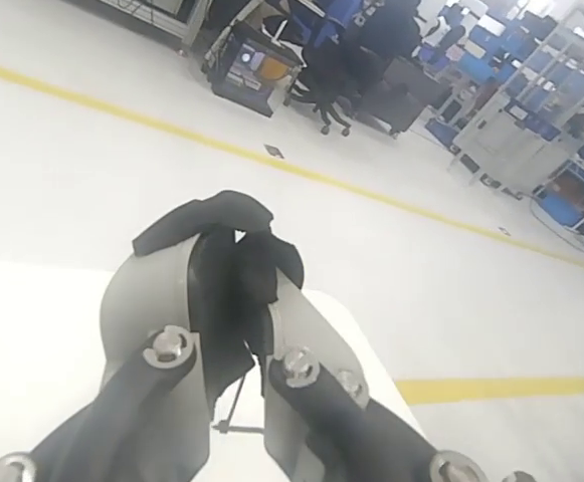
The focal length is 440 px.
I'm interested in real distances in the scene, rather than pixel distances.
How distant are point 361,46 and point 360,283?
2329 mm

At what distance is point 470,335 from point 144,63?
244.9 centimetres

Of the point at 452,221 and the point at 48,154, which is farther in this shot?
the point at 452,221

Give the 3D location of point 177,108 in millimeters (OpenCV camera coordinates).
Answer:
(-667, -740, 2472)

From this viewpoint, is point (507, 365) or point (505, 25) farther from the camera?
point (505, 25)

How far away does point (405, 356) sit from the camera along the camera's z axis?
78.51 inches

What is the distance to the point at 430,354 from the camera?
2.125 m

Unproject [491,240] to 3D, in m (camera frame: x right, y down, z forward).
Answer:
(1.679, 0.003, 4.137)

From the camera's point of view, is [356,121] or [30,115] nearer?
[30,115]

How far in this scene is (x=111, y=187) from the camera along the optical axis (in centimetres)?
164.9

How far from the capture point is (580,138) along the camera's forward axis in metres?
5.896

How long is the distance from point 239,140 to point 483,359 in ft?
5.847

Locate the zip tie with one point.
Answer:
(237, 395)

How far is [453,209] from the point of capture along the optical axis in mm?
4225

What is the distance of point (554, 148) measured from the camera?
573.4cm

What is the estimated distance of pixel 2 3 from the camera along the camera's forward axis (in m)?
2.225

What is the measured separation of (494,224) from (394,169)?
127.0 cm

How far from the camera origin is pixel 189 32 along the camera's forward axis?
3.038 metres
